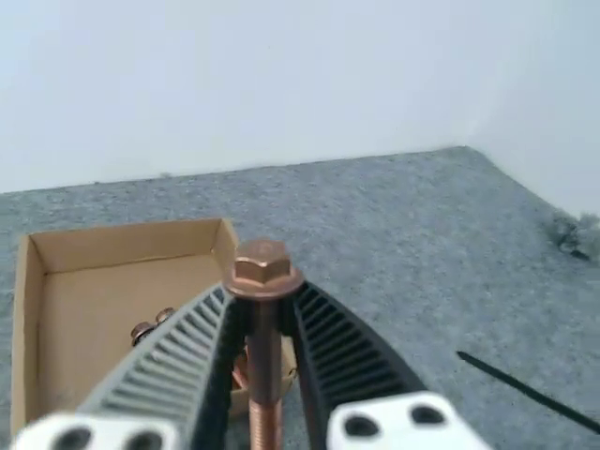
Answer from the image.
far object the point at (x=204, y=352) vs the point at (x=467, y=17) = the point at (x=467, y=17)
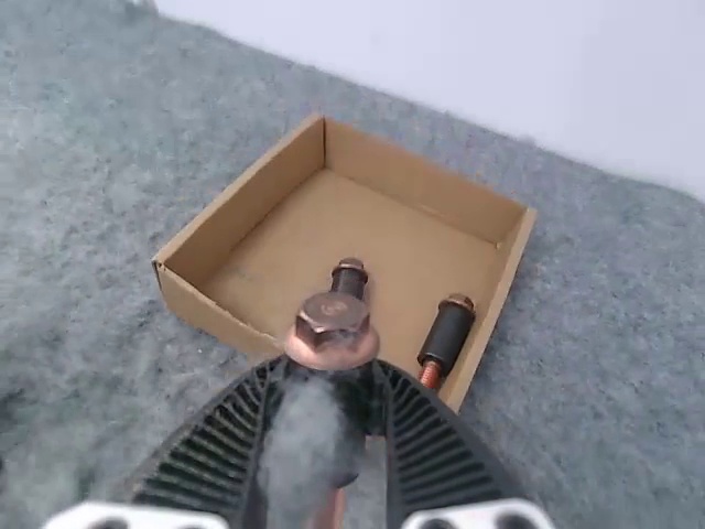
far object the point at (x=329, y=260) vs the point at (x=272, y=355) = the point at (x=329, y=260)
